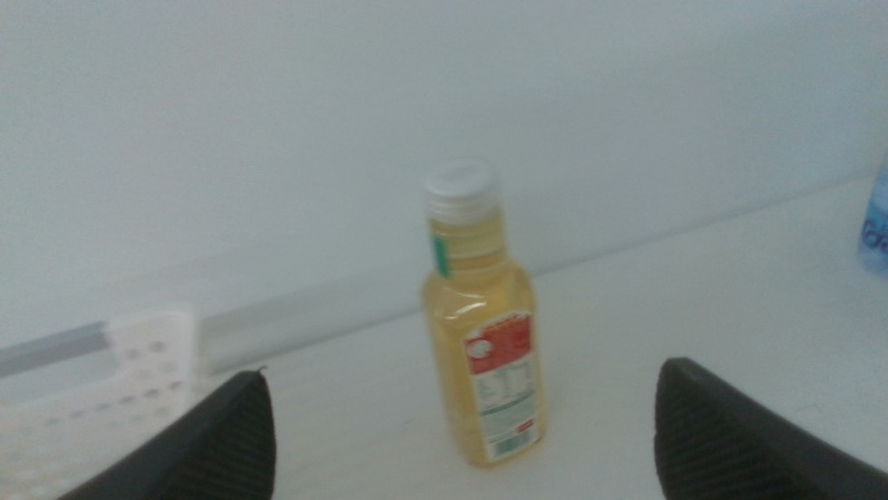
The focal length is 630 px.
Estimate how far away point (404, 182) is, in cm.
50.8
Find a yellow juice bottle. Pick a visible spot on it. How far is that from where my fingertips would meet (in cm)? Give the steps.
Where the fingertips would meet: at (470, 404), depth: about 11.9 cm
Yellow juice bottle: at (479, 334), depth: about 33.5 cm
Forward = object depth - fingertip depth = 33.5 - 11.9 = 21.6 cm
Right of the fingertips: about 1.1 cm
Down from the fingertips: about 1.4 cm
Distance = sqrt(forward^2 + right^2 + down^2) = sqrt(21.6^2 + 1.1^2 + 1.4^2) = 21.7 cm
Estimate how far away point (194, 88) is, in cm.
42.0
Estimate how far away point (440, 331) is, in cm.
34.5
